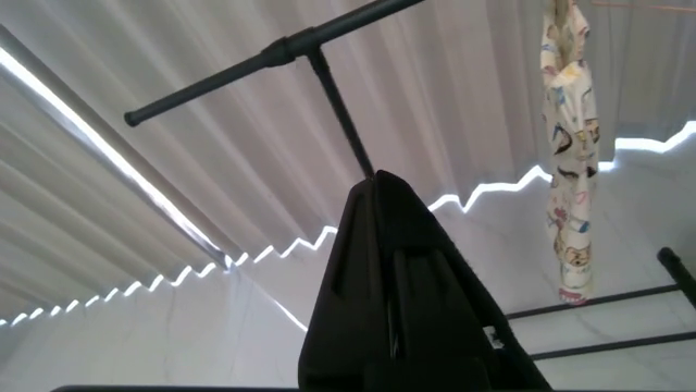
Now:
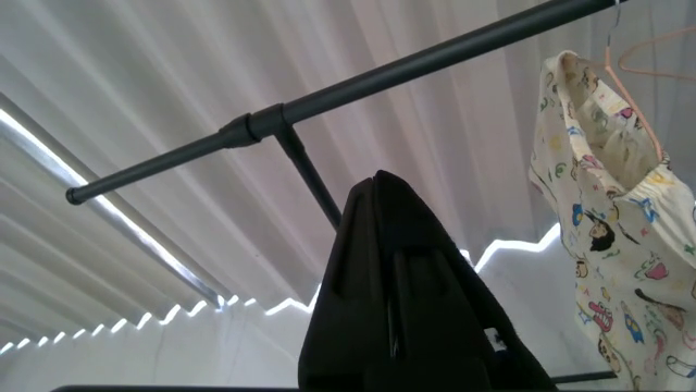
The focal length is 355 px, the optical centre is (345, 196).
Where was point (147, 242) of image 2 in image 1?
[160, 204]
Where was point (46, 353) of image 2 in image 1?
[61, 320]
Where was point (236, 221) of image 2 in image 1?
[245, 173]
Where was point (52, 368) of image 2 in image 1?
[69, 332]
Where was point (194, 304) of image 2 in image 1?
[203, 266]
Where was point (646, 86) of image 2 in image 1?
[609, 28]
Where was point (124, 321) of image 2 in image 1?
[137, 284]
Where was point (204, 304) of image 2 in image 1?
[214, 266]
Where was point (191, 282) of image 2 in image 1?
[201, 245]
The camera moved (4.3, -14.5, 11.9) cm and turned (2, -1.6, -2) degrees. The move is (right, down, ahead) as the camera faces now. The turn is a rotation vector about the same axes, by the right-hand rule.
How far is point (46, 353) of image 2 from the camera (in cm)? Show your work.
In image 1: (61, 320)
Lens distortion: small
Without the rotation = (61, 320) rotated by (-2, 1.6, 2) degrees = (69, 321)
Shift in y = 321 - 353 = -32 px
Pixels from centre = 321 - 196 = 125 px
Depth = (focal length * move down - pixels from centre * move ahead) / shift = (355 * (-14.5) - 125 * 11.9) / (-32) = (-5147.5 - 1487.5) / (-32) = -6635 / (-32) = 207.3 cm
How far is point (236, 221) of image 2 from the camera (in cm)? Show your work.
In image 1: (245, 173)
Lens distortion: small
Without the rotation = (245, 173) rotated by (-2, 1.6, 2) degrees = (256, 182)
Shift in y = 182 - 221 = -39 px
Pixels from centre = 182 - 196 = -14 px
Depth = (focal length * move down - pixels from centre * move ahead) / shift = (355 * (-14.5) - (-14) * 11.9) / (-39) = (-5147.5 - (-166.6)) / (-39) = -4980.9 / (-39) = 127.7 cm
